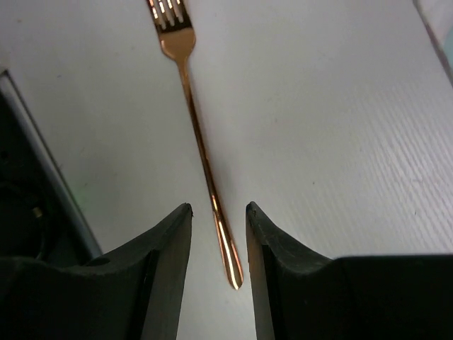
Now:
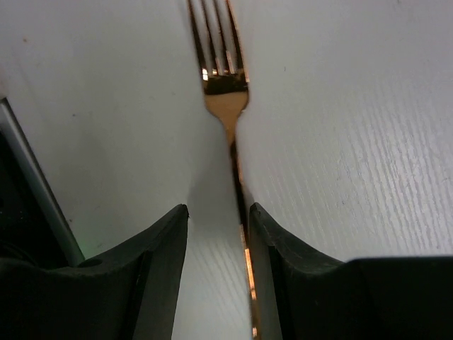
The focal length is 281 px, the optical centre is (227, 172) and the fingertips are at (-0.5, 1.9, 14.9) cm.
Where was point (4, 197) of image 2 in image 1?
[8, 149]
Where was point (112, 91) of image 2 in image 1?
[86, 52]
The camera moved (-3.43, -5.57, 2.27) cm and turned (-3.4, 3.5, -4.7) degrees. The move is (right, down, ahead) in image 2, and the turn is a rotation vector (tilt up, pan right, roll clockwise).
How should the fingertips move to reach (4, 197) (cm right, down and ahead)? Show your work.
Match in image 1: (8, 149)
Lens distortion: small
Without the rotation = (8, 149) rotated by (3.4, -3.5, 4.7) degrees = (-20, 111)
Shift in y = 111 − 197 = -86 px
Pixels from centre = 111 − 172 = -61 px
Depth = (focal length × move down − pixels from centre × move ahead) ÷ shift = (281 × (-5.57) − (-61) × 2.27) ÷ (-86) = (-1565.17 − (-138.47)) ÷ (-86) = -1426.7 ÷ (-86) = 16.6 cm
Right of the camera ≈ -13.4 cm
Down from the camera ≈ 1.5 cm
From the fingertips = (right, down, depth) − fingertips = (-13.4, 1.5, 16.6) − (-0.5, 1.9, 14.9) = (-12.9, -0.4, 1.7) cm
Between the fingers? no
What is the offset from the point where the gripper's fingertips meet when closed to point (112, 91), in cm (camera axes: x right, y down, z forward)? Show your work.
Match in image 1: (86, 52)
Lens distortion: small
Without the rotation = (86, 52) rotated by (3.4, -3.5, 4.7) degrees = (71, 15)
Shift in y = 15 − 91 = -76 px
Pixels from centre = 15 − 172 = -157 px
Depth = (focal length × move down − pixels from centre × move ahead) ÷ shift = (281 × (-5.57) − (-157) × 2.27) ÷ (-76) = (-1565.17 − (-356.39)) ÷ (-76) = -1208.78 ÷ (-76) = 15.9 cm
Right of the camera = (x − centre x) × depth ÷ focal length = (112 − 227) × 15.9 ÷ 281 = -6.5 cm
Down from the camera = (y − centre y) × depth ÷ focal length = (91 − 172) × 15.9 ÷ 281 = -4.6 cm
From the fingertips = (right, down, depth) − fingertips = (-6.5, -4.6, 15.9) − (-0.5, 1.9, 14.9) = (-6.0, -6.5, 1.0) cm
Between the fingers? no
